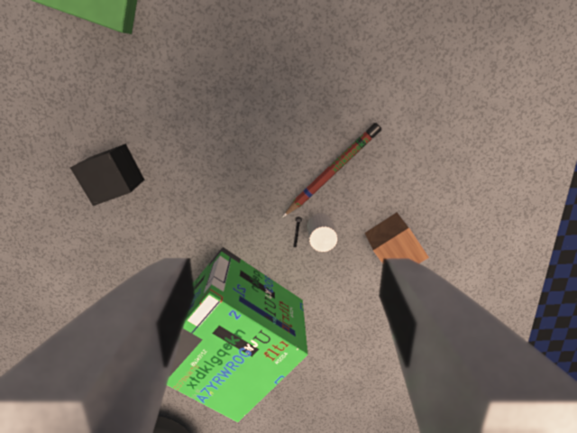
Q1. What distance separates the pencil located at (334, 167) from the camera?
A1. approximately 27.0cm

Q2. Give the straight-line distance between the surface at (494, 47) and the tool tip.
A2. approximately 22.5cm

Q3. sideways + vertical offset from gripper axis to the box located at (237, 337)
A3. left: 3.3cm, down: 10.7cm

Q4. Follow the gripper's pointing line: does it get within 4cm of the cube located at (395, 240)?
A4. no

